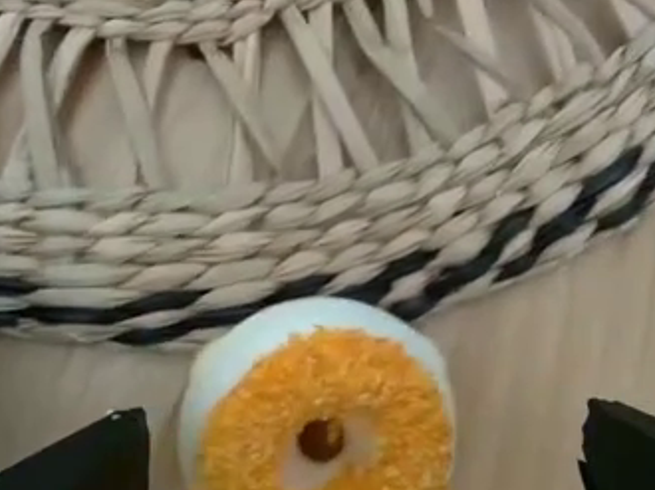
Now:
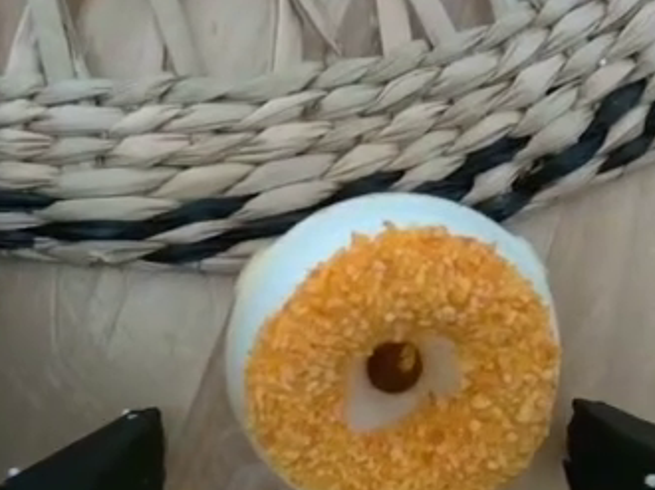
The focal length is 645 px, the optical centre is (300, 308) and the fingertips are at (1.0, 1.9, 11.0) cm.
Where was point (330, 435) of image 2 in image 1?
out of view
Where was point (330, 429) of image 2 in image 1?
out of view
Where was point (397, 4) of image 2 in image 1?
[332, 139]
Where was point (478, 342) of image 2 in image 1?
[388, 423]
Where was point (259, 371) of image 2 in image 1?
[209, 444]
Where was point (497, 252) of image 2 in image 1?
[404, 351]
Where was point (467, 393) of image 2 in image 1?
[380, 464]
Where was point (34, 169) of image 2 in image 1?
[22, 261]
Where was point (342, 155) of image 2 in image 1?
[283, 260]
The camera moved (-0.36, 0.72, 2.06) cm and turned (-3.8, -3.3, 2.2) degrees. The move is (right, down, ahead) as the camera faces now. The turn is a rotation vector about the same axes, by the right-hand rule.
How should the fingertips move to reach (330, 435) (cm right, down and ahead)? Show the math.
In image 1: out of view, so can't triangulate
Depth ≈ 9.2 cm
Right of the camera = (x − centre x) × depth ÷ focal length = (330 − 300) × 9.2 ÷ 645 = 0.4 cm
Down from the camera = (y − centre y) × depth ÷ focal length = (435 − 308) × 9.2 ÷ 645 = 1.8 cm
Offset = (right, down, depth) − fingertips = (0.4, 1.8, 9.2) − (1.0, 1.9, 11.0) = (-0.6, -0.1, -1.8) cm
Would closing now pinch that exact spot? yes
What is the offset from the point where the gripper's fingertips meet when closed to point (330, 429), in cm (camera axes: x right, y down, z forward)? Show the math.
In image 1: out of view, so can't triangulate
Depth ≈ 9.2 cm
Right of the camera = (x − centre x) × depth ÷ focal length = (330 − 300) × 9.2 ÷ 645 = 0.4 cm
Down from the camera = (y − centre y) × depth ÷ focal length = (429 − 308) × 9.2 ÷ 645 = 1.7 cm
Offset = (right, down, depth) − fingertips = (0.4, 1.7, 9.2) − (1.0, 1.9, 11.0) = (-0.6, -0.2, -1.8) cm
Would closing now pinch that exact spot? yes
